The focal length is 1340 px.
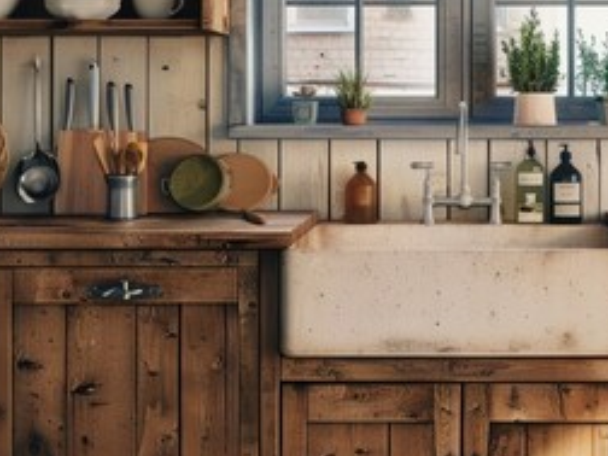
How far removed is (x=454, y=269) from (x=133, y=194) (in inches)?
34.6

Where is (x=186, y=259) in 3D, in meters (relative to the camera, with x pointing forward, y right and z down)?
(2.93, -0.25, 0.07)

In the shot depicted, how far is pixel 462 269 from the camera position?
9.28 feet

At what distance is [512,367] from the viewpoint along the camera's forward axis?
9.31 feet

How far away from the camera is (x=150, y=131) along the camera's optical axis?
3.58m

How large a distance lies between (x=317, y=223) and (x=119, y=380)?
740 millimetres

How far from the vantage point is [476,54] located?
3581 mm

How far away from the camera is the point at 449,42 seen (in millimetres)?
3589

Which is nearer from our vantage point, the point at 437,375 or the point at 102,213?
the point at 437,375

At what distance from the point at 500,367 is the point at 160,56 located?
4.31 feet

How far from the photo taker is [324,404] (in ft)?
9.49

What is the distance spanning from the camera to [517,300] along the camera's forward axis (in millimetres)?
2815

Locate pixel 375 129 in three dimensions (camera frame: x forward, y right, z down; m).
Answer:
(3.48, 0.18, -0.26)

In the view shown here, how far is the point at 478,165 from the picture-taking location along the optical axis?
138 inches

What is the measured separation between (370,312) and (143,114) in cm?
104

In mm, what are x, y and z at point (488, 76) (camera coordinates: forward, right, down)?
(3578, 496, -410)

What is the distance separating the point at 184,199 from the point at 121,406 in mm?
647

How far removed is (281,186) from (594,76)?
89cm

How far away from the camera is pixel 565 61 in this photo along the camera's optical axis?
11.8 ft

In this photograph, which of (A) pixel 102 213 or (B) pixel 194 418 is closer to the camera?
(B) pixel 194 418

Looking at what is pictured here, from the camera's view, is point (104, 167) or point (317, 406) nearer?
point (317, 406)
